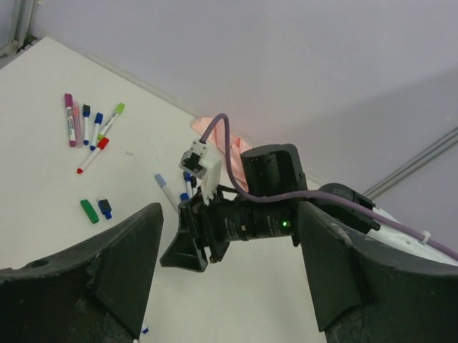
Side offset from my fingertips to the green cap located at (89, 211)?
left by 8.8 inches
Quick one: depth of the green cap located at (89, 211)?
17.2 inches
Horizontal alignment with the navy cap located at (105, 208) requires moving which way, left or right?
left
